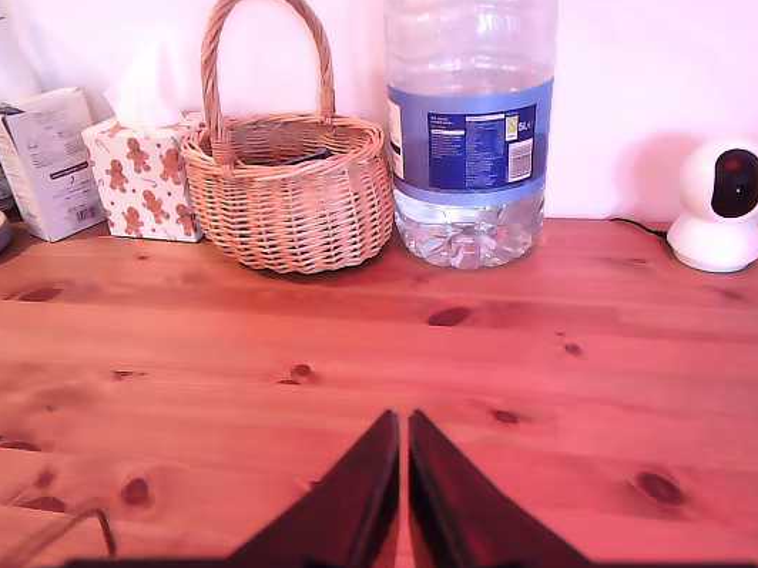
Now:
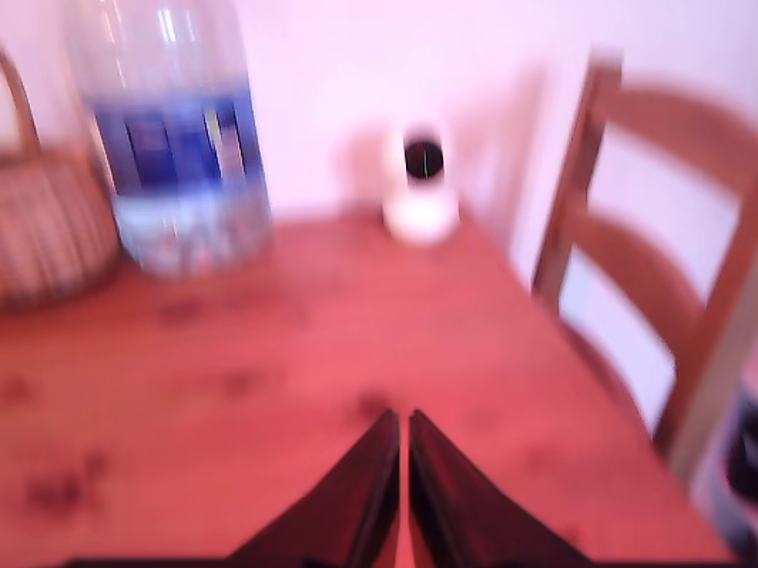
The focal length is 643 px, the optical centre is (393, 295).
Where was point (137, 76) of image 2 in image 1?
[449, 70]
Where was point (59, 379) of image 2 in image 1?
[336, 359]
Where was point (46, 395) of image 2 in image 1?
[326, 373]
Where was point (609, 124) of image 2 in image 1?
out of view
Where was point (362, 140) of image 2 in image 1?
[658, 149]
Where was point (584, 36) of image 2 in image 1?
out of view
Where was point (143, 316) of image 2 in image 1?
[410, 306]
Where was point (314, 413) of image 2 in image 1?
[587, 462]
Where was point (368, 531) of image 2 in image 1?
on the gripper
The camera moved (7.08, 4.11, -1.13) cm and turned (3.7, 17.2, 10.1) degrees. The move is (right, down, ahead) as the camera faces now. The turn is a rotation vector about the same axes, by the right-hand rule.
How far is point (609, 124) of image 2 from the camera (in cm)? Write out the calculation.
Match in image 1: out of view, so can't triangulate
Depth by eye: about 60.5 cm
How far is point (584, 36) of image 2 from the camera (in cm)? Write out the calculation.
Match in image 1: out of view, so can't triangulate
Depth by eye: about 72.9 cm
